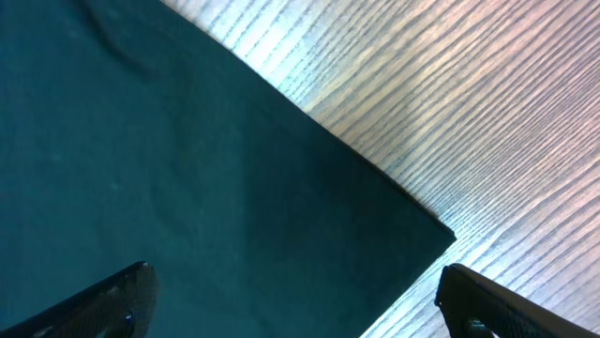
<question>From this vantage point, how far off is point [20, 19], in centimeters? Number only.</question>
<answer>20.8</answer>
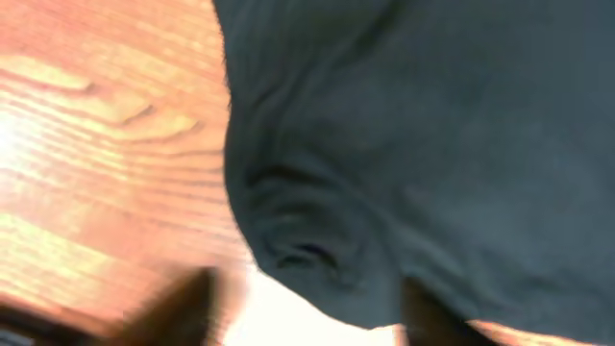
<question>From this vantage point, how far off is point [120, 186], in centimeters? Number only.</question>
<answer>20.7</answer>
